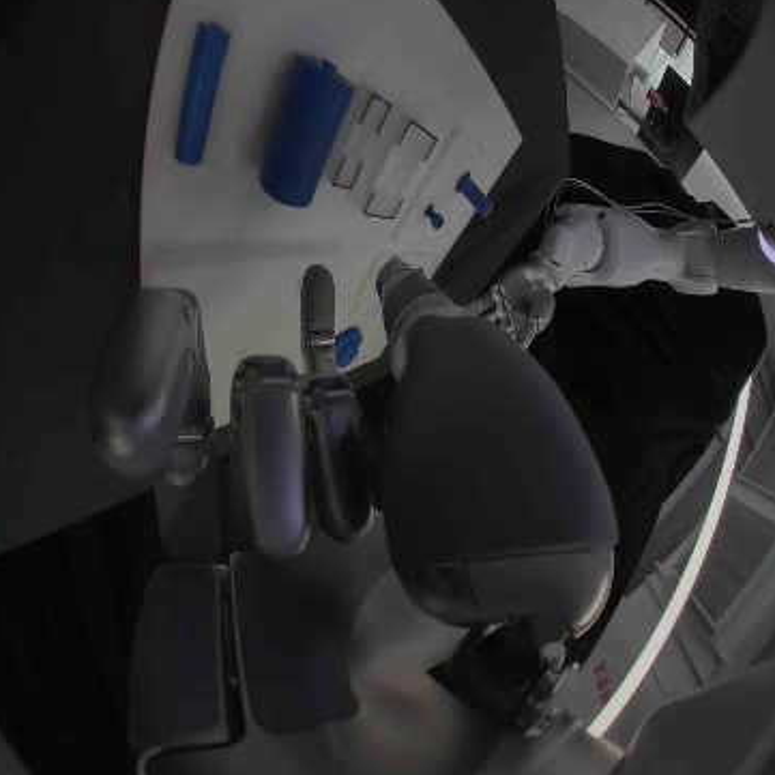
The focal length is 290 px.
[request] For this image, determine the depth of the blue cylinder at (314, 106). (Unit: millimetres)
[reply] 116 millimetres
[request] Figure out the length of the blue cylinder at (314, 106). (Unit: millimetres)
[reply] 61 millimetres
